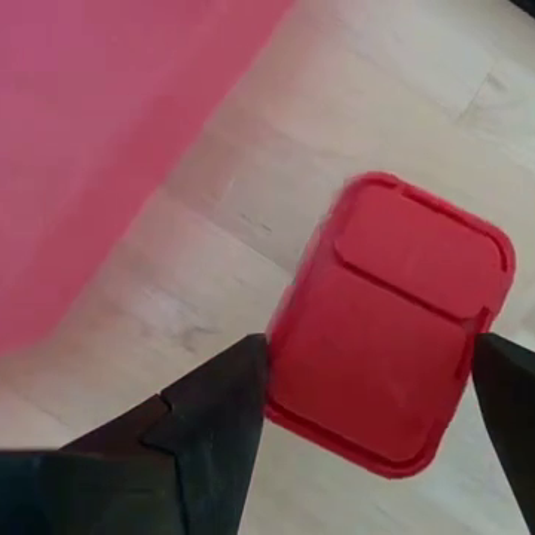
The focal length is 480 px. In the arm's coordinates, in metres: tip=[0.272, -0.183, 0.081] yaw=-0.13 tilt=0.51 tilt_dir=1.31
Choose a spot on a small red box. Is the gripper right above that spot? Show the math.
Small red box: pixel (387, 345)
Spot straight below the gripper: (368, 350)
Offset right in the picture: about 0.004 m
Offset up in the picture: about 0.001 m
Picture right, in the arm's axes = (cos(yaw), sin(yaw)) = (cos(-0.13), sin(-0.13)) = (0.992, -0.130)
Picture up, in the arm's axes = (-sin(yaw), cos(yaw)) = (0.130, 0.992)
Move = offset right * picture right + offset up * picture up = 0.004 * (0.992, -0.130) + 0.001 * (0.130, 0.992) = (0.004, 0.000) m
Goal = tip + move = (0.272, -0.183) + (0.004, 0.000) = (0.276, -0.183) m
Length of the move = sqrt(0.004^2 + 0.000^2) = 0.004 m
Lined up (within 0.02 m)? 0.004 < 0.02, so yes
